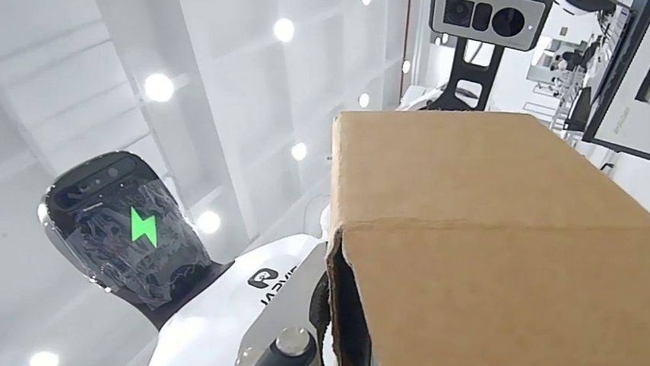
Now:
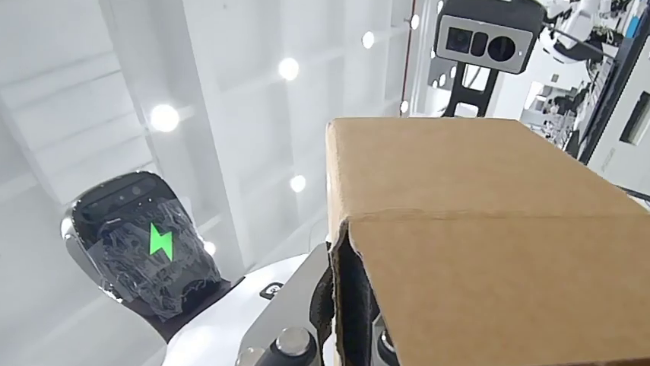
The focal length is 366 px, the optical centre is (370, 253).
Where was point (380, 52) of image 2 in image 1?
[379, 8]
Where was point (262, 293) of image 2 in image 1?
[252, 280]
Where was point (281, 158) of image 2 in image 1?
[281, 126]
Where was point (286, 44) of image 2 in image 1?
[281, 3]
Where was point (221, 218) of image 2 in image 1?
[223, 189]
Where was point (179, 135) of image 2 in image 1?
[174, 104]
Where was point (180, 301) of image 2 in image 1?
[168, 289]
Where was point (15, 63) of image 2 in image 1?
[2, 38]
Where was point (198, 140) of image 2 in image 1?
[194, 109]
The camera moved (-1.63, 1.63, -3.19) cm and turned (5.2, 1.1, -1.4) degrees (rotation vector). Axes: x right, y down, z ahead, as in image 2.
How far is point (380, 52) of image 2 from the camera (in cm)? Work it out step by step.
In image 1: (379, 8)
Lens distortion: too large to triangulate
Depth ≈ 549.7 cm
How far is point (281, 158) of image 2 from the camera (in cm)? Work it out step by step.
In image 1: (281, 126)
Lens distortion: small
With the camera's turn undone = (281, 126) rotated by (-5.2, -1.1, 1.4) degrees = (279, 160)
Parallax in x = 279 - 281 = -2 px, too small to triangulate
Depth ≈ 457.2 cm
